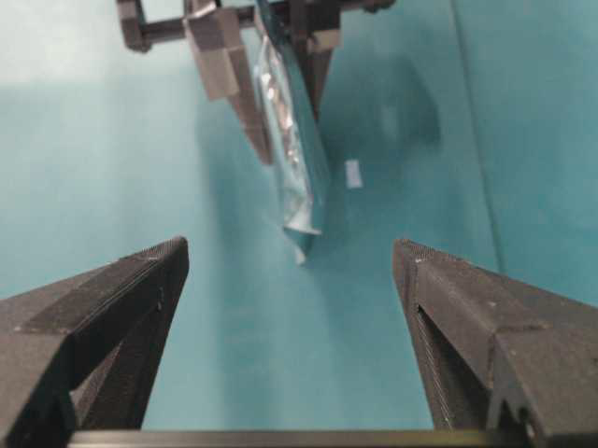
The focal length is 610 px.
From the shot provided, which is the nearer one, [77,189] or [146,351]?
[146,351]

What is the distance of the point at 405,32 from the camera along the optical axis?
0.43 meters

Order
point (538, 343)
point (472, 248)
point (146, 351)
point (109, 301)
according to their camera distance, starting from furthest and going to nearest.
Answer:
point (472, 248)
point (146, 351)
point (109, 301)
point (538, 343)

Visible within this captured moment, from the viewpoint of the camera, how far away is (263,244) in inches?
15.68

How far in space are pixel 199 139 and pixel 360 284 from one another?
0.14 meters

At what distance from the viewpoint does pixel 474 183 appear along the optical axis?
0.41m

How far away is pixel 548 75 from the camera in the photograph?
42.1cm

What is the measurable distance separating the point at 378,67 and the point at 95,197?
0.21 metres

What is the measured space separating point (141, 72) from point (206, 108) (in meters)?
0.05

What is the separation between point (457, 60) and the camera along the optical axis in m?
0.42

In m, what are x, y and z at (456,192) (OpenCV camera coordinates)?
(0.107, -0.027, 0.405)

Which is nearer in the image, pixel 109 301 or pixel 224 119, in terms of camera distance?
pixel 109 301

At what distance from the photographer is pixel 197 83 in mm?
418

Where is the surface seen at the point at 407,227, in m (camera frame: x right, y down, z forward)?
(0.074, -0.004, 0.401)

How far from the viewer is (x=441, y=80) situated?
0.42 metres

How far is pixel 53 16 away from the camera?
427mm

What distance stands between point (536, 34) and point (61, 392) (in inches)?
16.76

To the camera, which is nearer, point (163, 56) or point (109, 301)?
point (109, 301)

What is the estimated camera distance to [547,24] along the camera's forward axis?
428mm

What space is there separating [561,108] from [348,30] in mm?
156

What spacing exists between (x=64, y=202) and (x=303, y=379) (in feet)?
0.64

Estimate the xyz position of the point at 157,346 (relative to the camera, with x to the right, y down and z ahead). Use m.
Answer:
(-0.030, 0.025, 0.134)

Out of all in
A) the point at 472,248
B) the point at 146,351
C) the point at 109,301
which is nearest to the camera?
the point at 109,301
